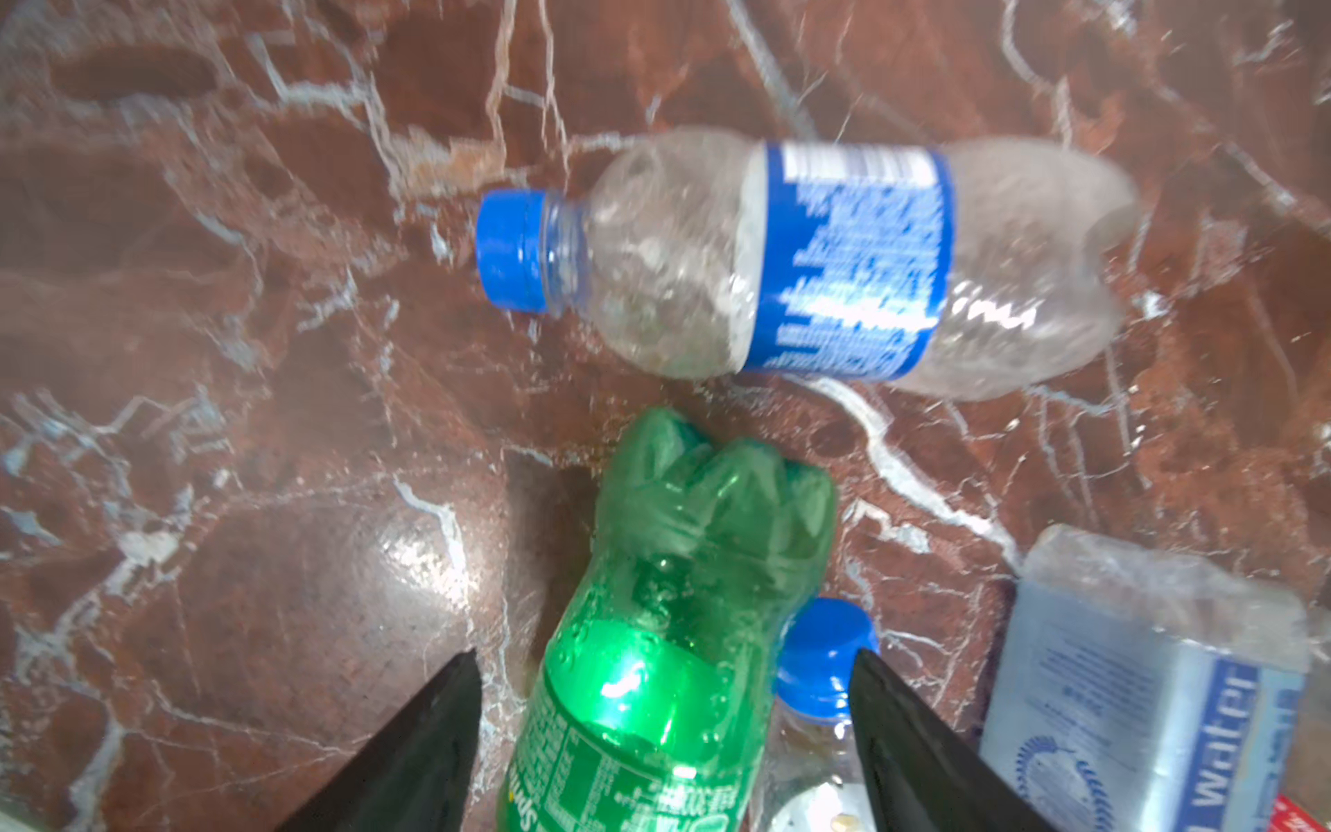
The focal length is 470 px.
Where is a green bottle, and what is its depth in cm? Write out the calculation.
Position in the image: (692, 518)
Edge pixels: (565, 614), (773, 683)
Apparent size = √((773 - 565)² + (683 - 614)²) = 219 px
Real size ≈ 5.3 cm
Depth = focal length × real size / apparent size = 470 × 5.3 / 219 = 11.4 cm
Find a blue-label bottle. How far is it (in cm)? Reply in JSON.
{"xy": [850, 258], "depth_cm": 10.3}
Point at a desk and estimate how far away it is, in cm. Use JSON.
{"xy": [215, 432], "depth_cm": 13.6}
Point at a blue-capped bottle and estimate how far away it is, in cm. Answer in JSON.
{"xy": [825, 649], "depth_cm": 12.3}
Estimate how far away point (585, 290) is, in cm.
12.2
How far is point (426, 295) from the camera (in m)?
0.14
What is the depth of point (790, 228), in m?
0.10
